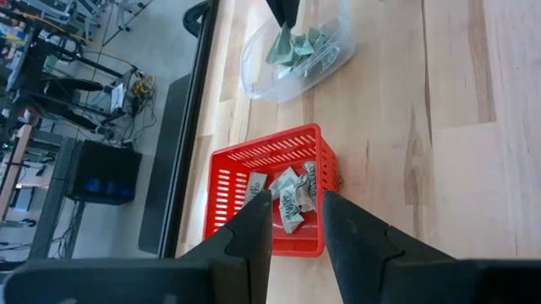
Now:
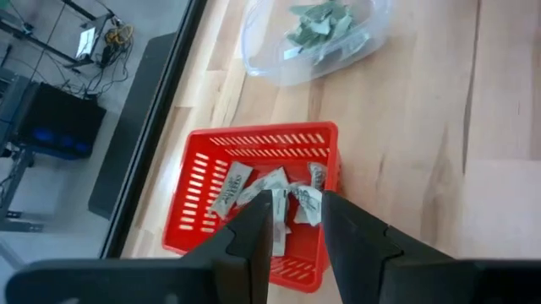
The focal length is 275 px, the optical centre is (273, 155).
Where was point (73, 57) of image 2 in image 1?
[108, 112]
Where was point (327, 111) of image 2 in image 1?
[319, 116]
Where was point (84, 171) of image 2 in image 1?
[131, 213]
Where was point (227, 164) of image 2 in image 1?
[246, 175]
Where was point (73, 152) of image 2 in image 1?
[119, 197]
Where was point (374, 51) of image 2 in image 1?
[349, 59]
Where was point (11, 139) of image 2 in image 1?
[67, 194]
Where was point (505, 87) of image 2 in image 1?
[452, 68]
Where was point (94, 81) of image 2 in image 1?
[128, 130]
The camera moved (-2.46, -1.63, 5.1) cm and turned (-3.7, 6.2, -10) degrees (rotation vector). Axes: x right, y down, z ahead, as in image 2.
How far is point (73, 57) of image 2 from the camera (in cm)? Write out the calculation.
In image 1: (108, 112)
Lens distortion: small
With the camera's turn undone = (108, 112) rotated by (3.7, -6.2, 10) degrees = (74, 56)
Disparity in x = 74 - 73 = 1 px, too small to triangulate
Depth ≈ 271.9 cm
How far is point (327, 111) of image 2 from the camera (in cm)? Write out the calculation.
In image 1: (319, 116)
Lens distortion: small
With the camera's turn undone = (319, 116) rotated by (3.7, -6.2, 10) degrees = (297, 104)
Disparity in x = 297 - 327 = -30 px
Pixels from centre = 297 - 273 = 24 px
Depth = (focal length · move right - pixels from centre · move ahead) / disparity = (275 · (-2.46) - 24 · 5.1) / (-30) = (-676.5 - 122.4) / (-30) = -798.9 / (-30) = 26.6 cm
